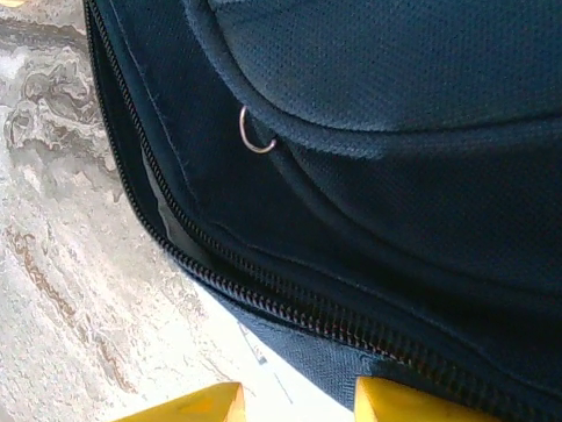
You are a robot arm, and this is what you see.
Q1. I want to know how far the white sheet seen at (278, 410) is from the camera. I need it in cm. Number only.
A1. 16.7

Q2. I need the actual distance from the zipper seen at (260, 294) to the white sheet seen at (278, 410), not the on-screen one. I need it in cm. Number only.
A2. 9.1

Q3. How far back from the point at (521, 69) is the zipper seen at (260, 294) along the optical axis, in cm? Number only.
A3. 3.5

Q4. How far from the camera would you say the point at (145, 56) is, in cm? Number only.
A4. 11.7

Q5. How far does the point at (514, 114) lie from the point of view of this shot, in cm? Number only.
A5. 6.2

